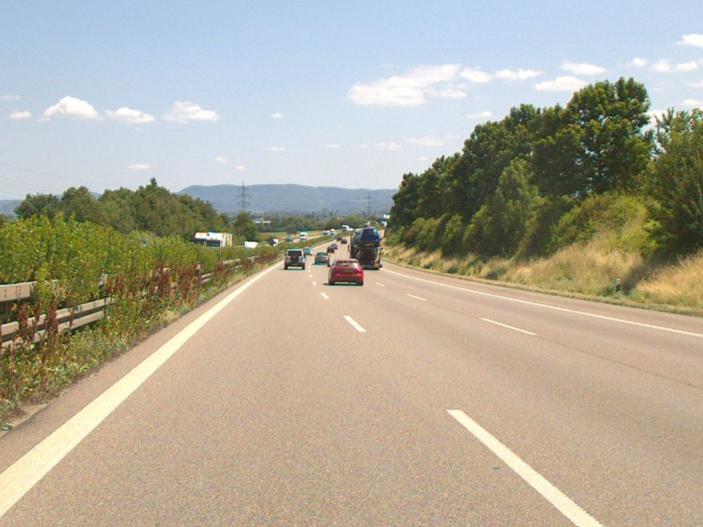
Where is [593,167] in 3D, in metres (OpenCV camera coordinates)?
(17.05, -6.42, 77.72)

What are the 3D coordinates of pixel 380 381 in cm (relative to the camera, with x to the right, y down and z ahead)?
(37, 140, 1363)

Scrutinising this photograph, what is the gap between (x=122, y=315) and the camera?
1853 centimetres

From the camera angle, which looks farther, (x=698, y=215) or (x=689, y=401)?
(x=698, y=215)

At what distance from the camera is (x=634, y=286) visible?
163ft

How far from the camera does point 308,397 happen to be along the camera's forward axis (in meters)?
12.1

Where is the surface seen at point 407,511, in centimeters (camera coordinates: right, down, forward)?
(34, 145, 667)

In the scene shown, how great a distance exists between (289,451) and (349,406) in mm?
2750

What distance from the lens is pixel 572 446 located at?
9.25 m

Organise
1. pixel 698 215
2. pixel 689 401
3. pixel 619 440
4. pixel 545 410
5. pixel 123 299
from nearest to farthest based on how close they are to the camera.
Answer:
pixel 619 440
pixel 545 410
pixel 689 401
pixel 123 299
pixel 698 215

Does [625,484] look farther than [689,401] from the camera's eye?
No

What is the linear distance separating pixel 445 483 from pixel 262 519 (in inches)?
63.7

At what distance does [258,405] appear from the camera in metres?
11.2

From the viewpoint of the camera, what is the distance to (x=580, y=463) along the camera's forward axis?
841cm

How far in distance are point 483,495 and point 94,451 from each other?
313 cm

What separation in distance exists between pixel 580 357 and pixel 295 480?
10.9m

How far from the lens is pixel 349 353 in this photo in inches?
690

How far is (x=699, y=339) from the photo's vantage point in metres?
22.5

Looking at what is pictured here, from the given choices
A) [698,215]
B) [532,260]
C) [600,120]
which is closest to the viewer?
[698,215]

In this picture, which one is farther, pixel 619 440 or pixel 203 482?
pixel 619 440

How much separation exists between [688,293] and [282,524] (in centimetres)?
3749

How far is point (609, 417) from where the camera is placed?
11.0m

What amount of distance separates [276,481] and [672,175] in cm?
4695
